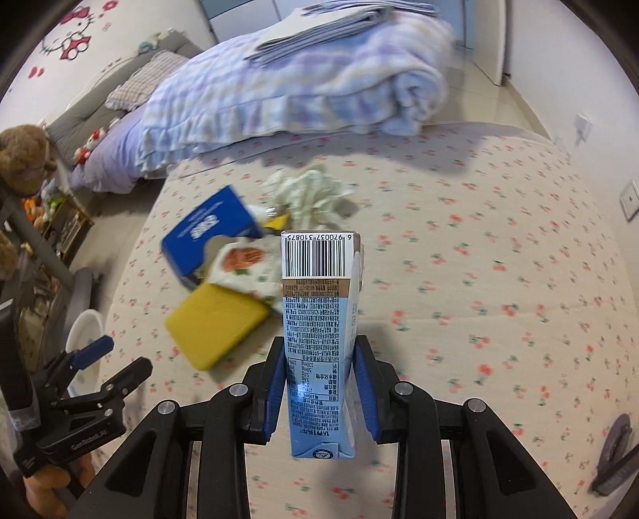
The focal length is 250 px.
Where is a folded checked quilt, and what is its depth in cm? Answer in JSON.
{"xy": [299, 88], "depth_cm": 24.5}
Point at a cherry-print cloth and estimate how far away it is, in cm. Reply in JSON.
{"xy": [499, 279], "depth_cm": 19.2}
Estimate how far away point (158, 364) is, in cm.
22.6
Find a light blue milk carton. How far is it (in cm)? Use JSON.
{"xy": [317, 339], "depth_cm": 10.0}
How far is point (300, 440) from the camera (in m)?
0.10
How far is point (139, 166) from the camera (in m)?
0.46
